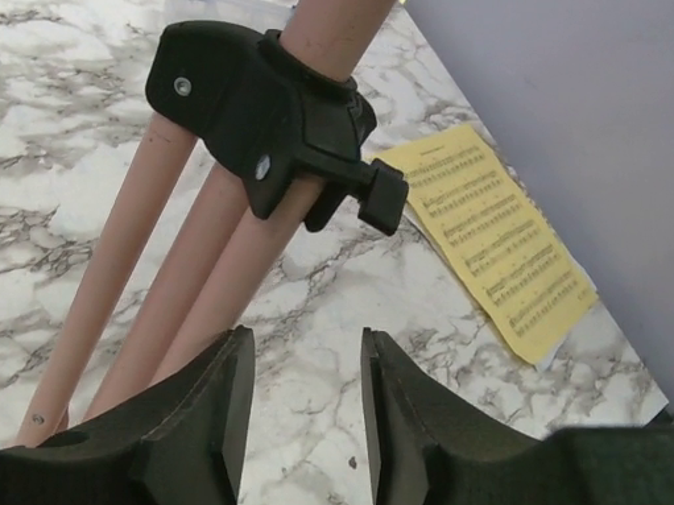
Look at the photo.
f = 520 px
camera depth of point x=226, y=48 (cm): 12
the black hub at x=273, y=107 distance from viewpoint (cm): 12
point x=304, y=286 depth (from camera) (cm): 48
